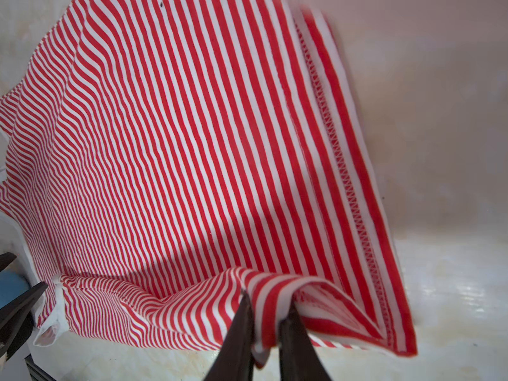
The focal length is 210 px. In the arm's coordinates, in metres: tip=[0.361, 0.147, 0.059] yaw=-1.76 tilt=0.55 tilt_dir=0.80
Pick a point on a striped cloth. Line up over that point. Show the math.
Striped cloth: at (187, 187)
Going straight down, the gripper lands at: (302, 257)
Offset right in the image ~ -0.094 m
Offset up in the image ~ 0.036 m
Image right, in the arm's axes = (cos(yaw), sin(yaw)) = (cos(-1.76), sin(-1.76)) = (-0.188, -0.982)
Image up, in the arm's axes = (-sin(yaw), cos(yaw)) = (0.982, -0.188)
Move = offset right * image right + offset up * image up = -0.094 * (-0.188, -0.982) + 0.036 * (0.982, -0.188) = (0.053, 0.086) m
Goal = tip + move = (0.361, 0.147) + (0.053, 0.086) = (0.414, 0.233) m
Distance to move = sqrt(0.053**2 + 0.086**2) = 0.101 m
Lined up to begin with (within 0.02 m)? 0.101 >= 0.02, so no
